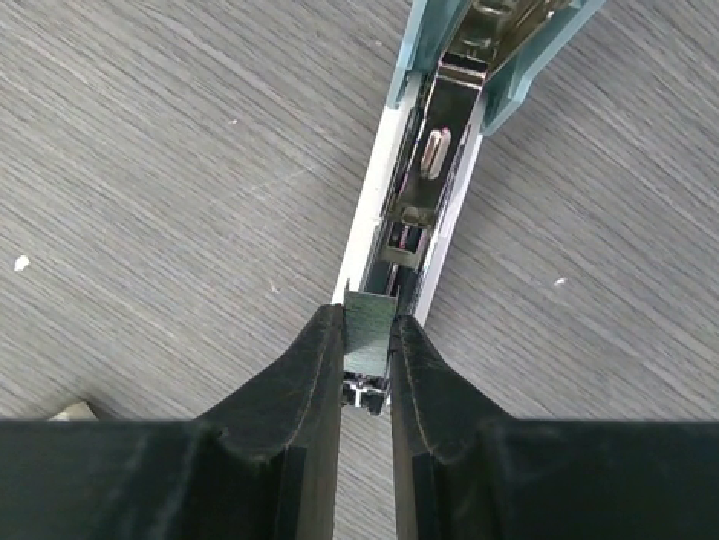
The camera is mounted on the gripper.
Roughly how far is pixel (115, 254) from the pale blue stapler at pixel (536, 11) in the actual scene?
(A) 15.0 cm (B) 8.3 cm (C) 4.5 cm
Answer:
(A)
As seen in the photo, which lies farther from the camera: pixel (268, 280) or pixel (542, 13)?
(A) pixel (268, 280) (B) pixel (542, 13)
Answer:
(A)
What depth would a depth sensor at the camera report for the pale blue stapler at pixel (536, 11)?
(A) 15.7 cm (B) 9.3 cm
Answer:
(B)
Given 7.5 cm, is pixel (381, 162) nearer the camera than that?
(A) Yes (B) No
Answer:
(B)
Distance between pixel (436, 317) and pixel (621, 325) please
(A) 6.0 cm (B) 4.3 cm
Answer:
(A)
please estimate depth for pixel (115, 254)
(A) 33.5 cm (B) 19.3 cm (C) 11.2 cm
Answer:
(B)
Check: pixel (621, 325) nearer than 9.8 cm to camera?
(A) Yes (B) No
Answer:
(B)
